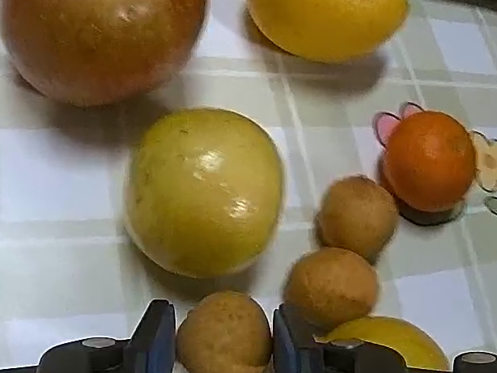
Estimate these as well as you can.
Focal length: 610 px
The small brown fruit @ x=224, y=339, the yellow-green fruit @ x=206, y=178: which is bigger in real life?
the yellow-green fruit
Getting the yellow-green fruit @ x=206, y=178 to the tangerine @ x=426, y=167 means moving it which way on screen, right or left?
right
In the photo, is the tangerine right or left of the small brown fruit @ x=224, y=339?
right
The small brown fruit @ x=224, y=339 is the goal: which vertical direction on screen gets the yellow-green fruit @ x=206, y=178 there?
down
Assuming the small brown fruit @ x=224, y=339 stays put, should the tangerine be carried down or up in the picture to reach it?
down
